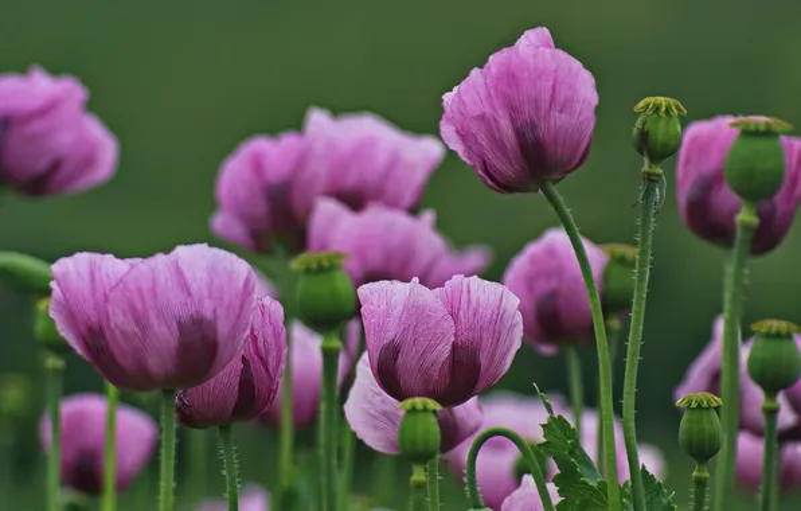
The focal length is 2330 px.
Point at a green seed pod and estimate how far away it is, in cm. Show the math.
Pixel: (755, 159)
Opposite edges: (750, 201), (762, 119)
Apparent size = sqrt((762 - 750)**2 + (201 - 119)**2) = 83 px
Physical size ~ 3.7 cm
Distance from the camera = focal length * physical size / apparent size = 2330 * 3.7 / 83 = 103.9 cm
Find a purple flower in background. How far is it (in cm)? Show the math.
Pixel: (155, 315)
Opposite edges: (50, 312), (251, 312)
Apparent size = 251 - 50 = 201 px
Physical size ~ 8.1 cm
Distance from the camera = focal length * physical size / apparent size = 2330 * 8.1 / 201 = 93.9 cm
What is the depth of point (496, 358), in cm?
100.0
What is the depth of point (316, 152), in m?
1.463
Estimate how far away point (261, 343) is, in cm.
98.2
